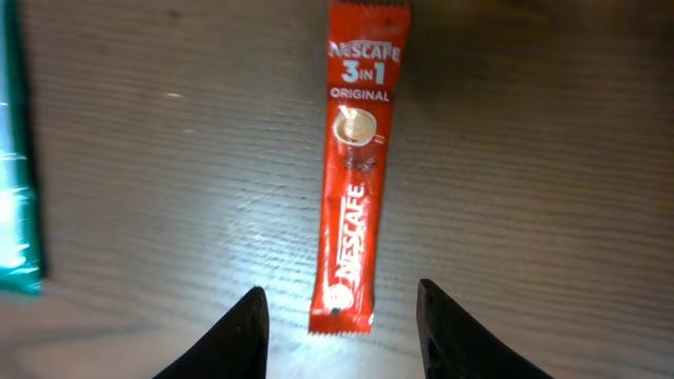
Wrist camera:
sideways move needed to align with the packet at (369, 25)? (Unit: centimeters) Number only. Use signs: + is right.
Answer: +1.4
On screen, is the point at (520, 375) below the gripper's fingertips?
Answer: yes
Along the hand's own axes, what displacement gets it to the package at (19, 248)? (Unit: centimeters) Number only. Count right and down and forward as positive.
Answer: [-16.2, +3.0, +7.2]
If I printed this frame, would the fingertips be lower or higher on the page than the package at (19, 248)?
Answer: lower
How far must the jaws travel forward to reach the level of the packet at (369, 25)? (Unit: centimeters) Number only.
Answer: 8.7
